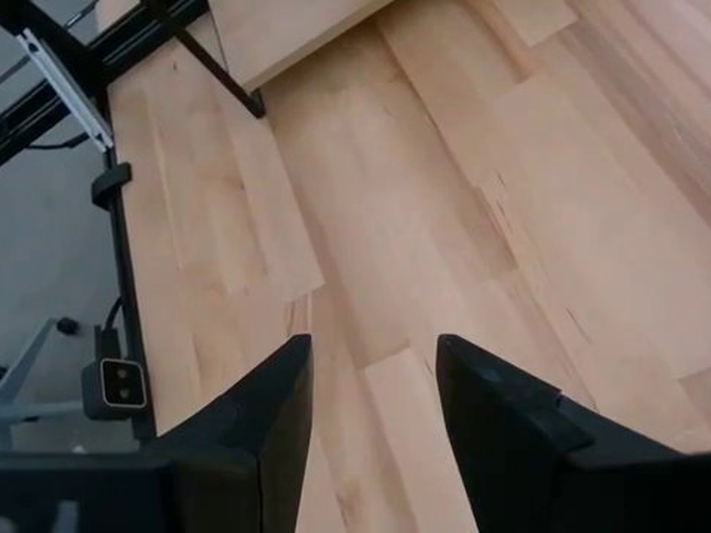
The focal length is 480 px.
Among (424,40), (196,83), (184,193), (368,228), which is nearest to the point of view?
(368,228)

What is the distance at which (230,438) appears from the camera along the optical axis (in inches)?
2.38

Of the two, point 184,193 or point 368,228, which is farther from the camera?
point 184,193

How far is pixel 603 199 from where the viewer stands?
33.9 cm

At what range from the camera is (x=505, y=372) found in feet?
0.28

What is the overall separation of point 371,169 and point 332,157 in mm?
43

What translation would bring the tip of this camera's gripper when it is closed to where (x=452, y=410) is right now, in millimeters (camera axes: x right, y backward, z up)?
(13, 13, -9)

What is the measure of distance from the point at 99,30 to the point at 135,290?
0.43 metres

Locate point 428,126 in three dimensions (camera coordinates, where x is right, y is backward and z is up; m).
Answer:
(0.062, -0.413, 0.119)

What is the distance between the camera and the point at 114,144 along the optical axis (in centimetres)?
58.0

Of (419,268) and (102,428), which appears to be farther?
(102,428)

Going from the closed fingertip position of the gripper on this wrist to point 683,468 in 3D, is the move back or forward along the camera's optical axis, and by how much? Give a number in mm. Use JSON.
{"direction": "back", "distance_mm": 68}

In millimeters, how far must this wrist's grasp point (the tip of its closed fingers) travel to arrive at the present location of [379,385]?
256

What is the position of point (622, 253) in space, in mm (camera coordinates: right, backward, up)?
(176, -323, 8)

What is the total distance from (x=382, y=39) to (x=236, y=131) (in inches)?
6.84

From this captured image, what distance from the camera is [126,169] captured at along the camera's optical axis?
547mm

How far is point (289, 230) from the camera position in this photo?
1.421 feet

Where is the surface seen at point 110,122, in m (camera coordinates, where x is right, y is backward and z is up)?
(-0.313, -0.599, 0.184)

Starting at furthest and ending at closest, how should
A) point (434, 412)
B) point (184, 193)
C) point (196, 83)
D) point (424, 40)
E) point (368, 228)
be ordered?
point (196, 83) > point (184, 193) > point (424, 40) > point (368, 228) > point (434, 412)

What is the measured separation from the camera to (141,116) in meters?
0.58

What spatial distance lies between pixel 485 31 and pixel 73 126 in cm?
57.2

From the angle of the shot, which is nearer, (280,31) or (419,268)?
(419,268)

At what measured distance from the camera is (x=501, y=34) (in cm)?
41.3

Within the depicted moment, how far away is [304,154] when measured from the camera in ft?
1.49

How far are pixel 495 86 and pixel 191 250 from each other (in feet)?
1.03

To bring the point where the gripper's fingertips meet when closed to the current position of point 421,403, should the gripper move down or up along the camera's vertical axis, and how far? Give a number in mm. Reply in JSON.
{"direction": "down", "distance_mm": 77}

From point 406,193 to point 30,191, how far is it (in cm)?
227.3
